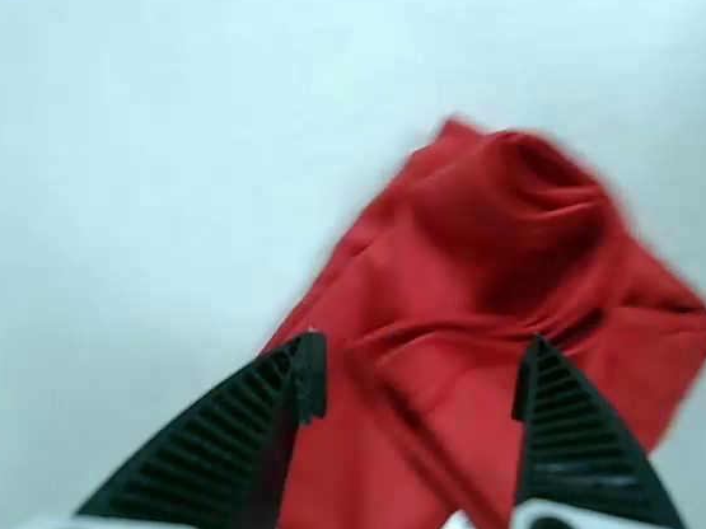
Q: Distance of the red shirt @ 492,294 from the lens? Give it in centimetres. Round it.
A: around 21 centimetres
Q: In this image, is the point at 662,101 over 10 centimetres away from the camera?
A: yes
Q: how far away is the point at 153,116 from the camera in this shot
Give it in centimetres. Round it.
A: around 24 centimetres
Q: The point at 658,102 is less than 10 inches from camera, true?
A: yes
